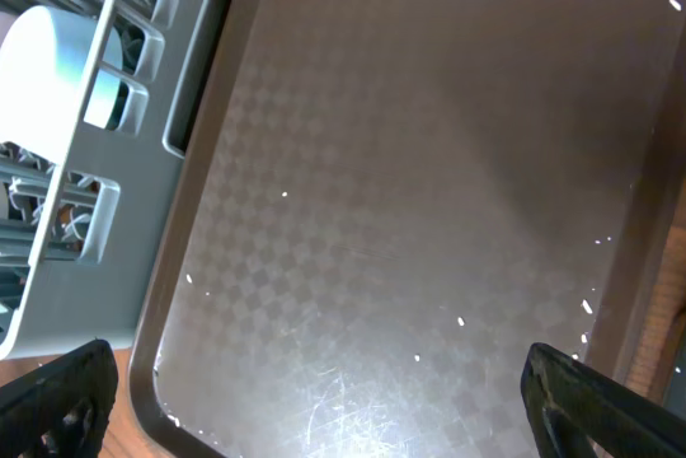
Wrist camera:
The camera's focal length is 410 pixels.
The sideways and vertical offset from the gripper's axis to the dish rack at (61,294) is 7 inches left and 3 inches down.
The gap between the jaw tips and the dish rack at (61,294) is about 10 inches.
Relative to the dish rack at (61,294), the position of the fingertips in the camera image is lower.
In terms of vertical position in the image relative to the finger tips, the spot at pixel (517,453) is further down.
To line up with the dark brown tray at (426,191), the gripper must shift right.
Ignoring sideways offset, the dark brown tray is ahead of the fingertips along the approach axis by 7 inches.
